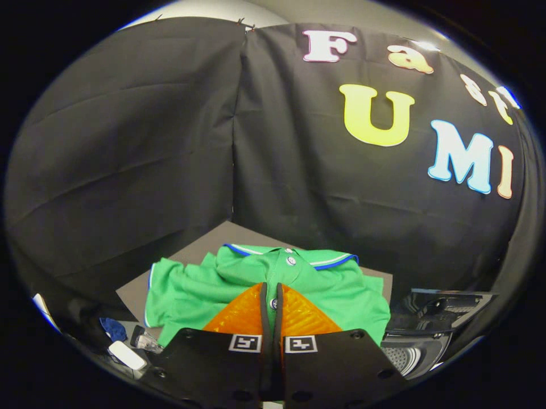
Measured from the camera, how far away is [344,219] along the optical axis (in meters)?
0.785

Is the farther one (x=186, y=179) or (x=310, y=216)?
(x=310, y=216)

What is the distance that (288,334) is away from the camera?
0.236ft

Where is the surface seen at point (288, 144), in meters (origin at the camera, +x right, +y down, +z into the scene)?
(0.064, -0.298, 0.754)

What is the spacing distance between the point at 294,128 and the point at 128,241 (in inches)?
35.03

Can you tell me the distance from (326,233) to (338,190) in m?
0.255

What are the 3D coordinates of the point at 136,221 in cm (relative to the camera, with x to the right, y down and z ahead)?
(-55.1, 7.7, 58.3)

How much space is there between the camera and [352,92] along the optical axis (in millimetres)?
568

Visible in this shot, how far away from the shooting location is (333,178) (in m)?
0.746

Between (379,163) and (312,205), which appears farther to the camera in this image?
(312,205)

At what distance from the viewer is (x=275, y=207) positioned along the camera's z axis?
891 mm

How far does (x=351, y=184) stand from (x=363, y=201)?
9.6 cm

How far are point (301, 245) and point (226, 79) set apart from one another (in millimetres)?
1038

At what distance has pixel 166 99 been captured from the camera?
1.669ft

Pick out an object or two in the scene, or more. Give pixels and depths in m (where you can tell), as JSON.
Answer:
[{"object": "washing machine", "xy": [420, 335]}, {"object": "grey counter", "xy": [204, 243], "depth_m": 0.371}, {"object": "green polo shirt", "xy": [306, 284]}]

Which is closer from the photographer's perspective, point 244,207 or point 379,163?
point 379,163

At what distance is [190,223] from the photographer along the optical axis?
0.787m

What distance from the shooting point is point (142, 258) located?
0.622 meters
